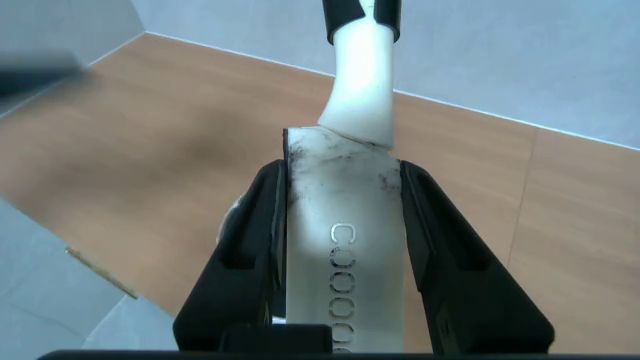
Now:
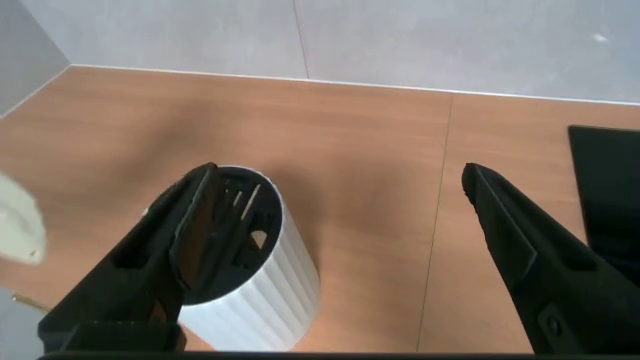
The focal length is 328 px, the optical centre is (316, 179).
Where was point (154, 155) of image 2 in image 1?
[216, 136]
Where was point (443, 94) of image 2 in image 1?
[529, 128]
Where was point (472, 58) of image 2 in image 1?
[573, 96]
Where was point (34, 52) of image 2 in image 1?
[116, 15]
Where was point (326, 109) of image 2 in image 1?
[399, 121]
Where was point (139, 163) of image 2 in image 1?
[201, 142]
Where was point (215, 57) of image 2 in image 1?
[292, 48]
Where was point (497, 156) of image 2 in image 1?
[582, 205]
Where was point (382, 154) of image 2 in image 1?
[454, 179]
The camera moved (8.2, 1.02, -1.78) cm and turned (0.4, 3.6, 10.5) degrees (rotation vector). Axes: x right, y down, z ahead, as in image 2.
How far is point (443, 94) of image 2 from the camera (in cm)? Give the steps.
Match in image 1: (529, 128)
Lens distortion: small
With the camera's turn undone = (529, 128) rotated by (-0.4, -3.6, -10.5) degrees = (489, 97)
Parallax in x = 489 - 443 = 46 px
Pixels from centre = 489 - 316 = 173 px
Depth = (focal length * move right - pixels from centre * move ahead) / parallax = (328 * 8.2 - 173 * (-1.78)) / 46 = (2689.6 - (-307.94)) / 46 = 2997.54 / 46 = 65.2 cm
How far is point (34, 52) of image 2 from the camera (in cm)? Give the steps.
Match in image 1: (116, 15)
Lens distortion: small
With the camera's turn undone = (116, 15) rotated by (-0.4, -3.6, -10.5) degrees = (59, 53)
Parallax in x = 59 - 34 = 25 px
Pixels from centre = 59 - 316 = -257 px
Depth = (focal length * move right - pixels from centre * move ahead) / parallax = (328 * 8.2 - (-257) * (-1.78)) / 25 = (2689.6 - 457.46) / 25 = 2232.14 / 25 = 89.3 cm
